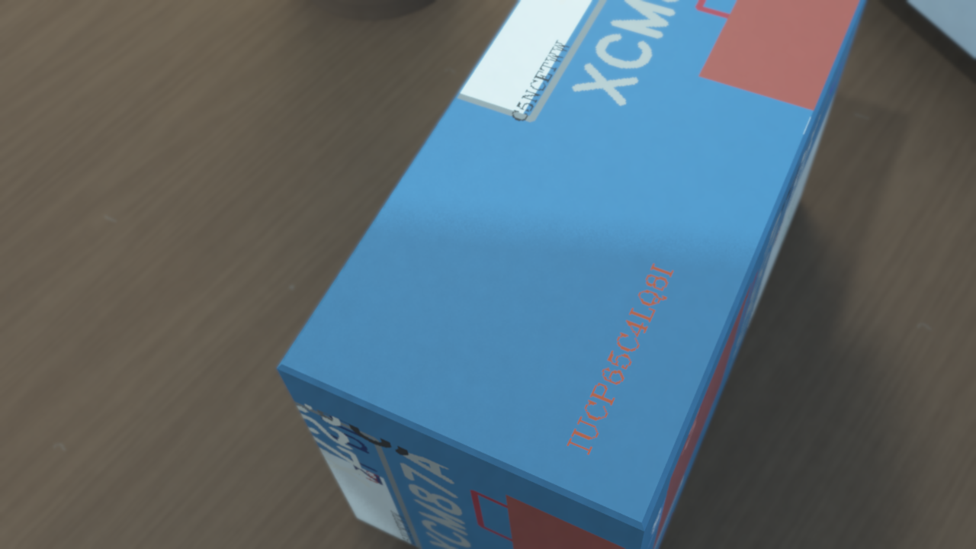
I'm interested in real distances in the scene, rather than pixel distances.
**Question:** How far does pixel [529, 126] sit from pixel [815, 50]?
**Answer:** It comes to 0.058 m.

**Question:** Can you measure pixel [550, 58] to pixel [463, 274]?
**Answer:** Around 0.052 m, point to point.

**Question:** Say whether pixel [769, 128] sits closer to the lens than pixel [806, 365] does. Yes or no?
**Answer:** Yes.

**Question:** Distance between pixel [219, 499] and pixel [769, 128] please
**Answer:** 0.149 m or so.

**Question:** Camera-to-pixel [550, 58] range?
**Answer:** I'd estimate 0.196 m.

**Question:** Find the depth of pixel [219, 499].
**Answer:** Roughly 0.233 m from the viewpoint.

**Question:** Along the viewing direction, how far away is pixel [463, 274]?
**Answer:** 0.170 m from the camera.

**Question:** How much distance separates the camera from pixel [815, 50]?
**Answer:** Estimated at 0.192 m.

